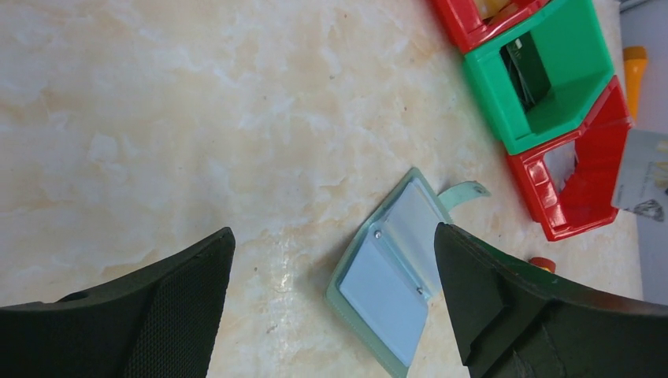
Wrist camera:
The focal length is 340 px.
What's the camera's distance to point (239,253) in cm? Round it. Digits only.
23
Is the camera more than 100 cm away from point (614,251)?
No
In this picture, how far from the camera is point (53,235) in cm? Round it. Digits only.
18
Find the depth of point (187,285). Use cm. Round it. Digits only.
10
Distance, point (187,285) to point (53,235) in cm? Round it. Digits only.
14
